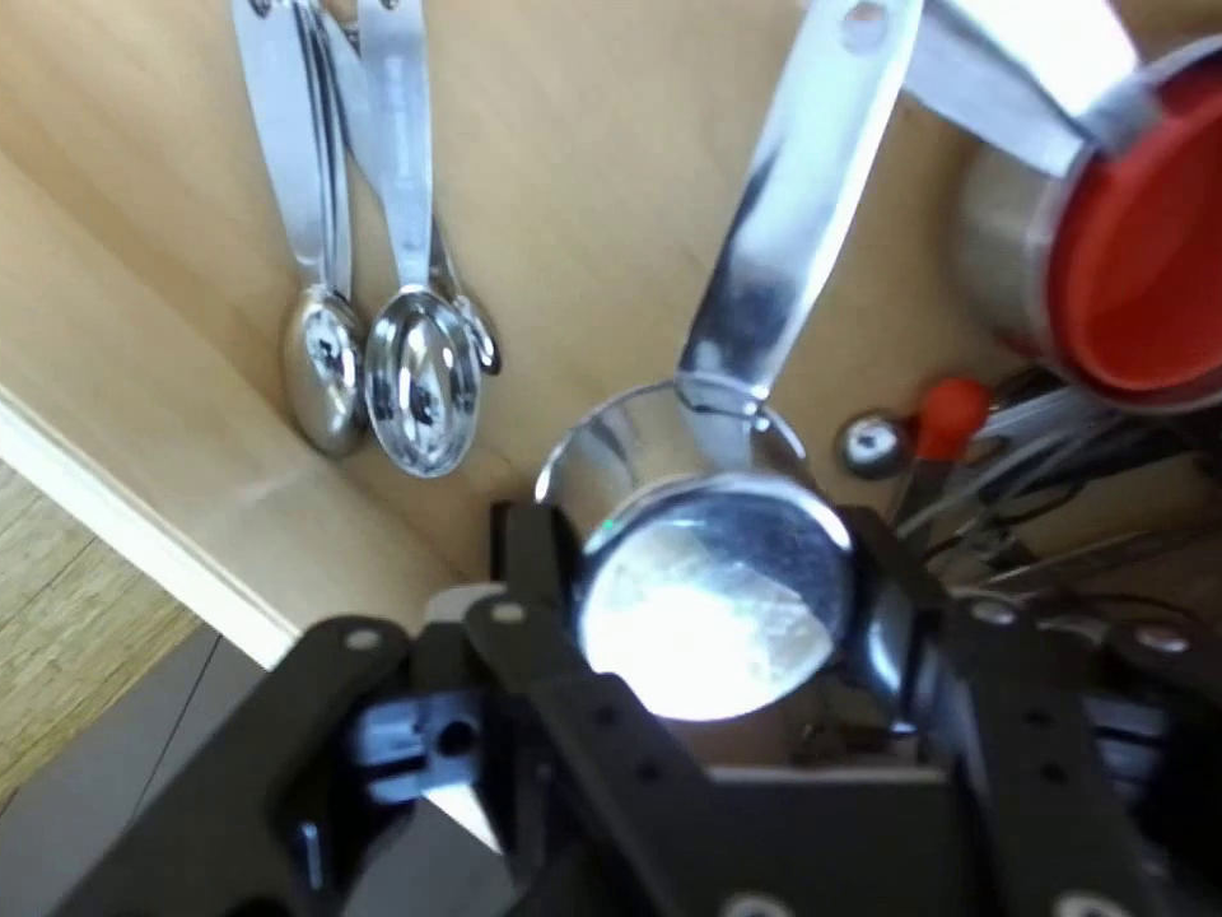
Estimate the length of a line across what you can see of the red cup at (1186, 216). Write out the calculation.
Actual span ≈ 7.2 cm
Opposite edges: (1186, 73), (1186, 382)
Apparent span = 382 - 73 = 309 px
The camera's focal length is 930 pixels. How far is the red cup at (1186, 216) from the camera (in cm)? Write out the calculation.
Distance from the camera = focal length * actual span / apparent span = 930 * 7.2 / 309 = 21.7 cm
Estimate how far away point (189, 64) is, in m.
0.23
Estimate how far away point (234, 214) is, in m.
0.25
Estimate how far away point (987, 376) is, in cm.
27.1
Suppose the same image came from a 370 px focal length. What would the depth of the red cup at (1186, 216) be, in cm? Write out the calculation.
Distance from the camera = focal length * actual span / apparent span = 370 * 7.2 / 309 = 8.6 cm
